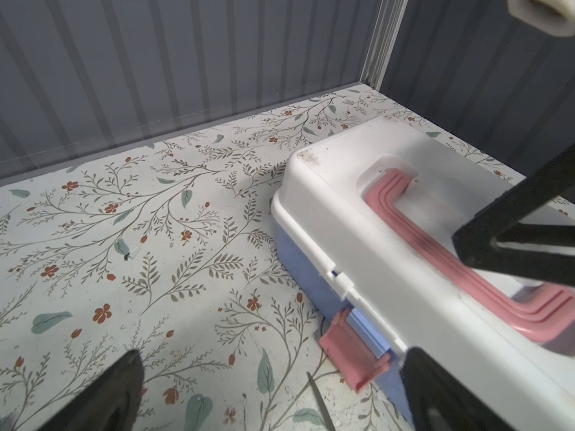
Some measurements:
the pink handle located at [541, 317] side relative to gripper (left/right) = right
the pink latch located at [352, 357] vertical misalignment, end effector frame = down 9.3 cm
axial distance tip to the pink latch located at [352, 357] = 7.1 cm
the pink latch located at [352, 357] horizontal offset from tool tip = right 6.1 cm
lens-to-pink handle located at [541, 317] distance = 13.9 cm
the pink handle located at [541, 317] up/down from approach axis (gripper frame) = down 2.1 cm
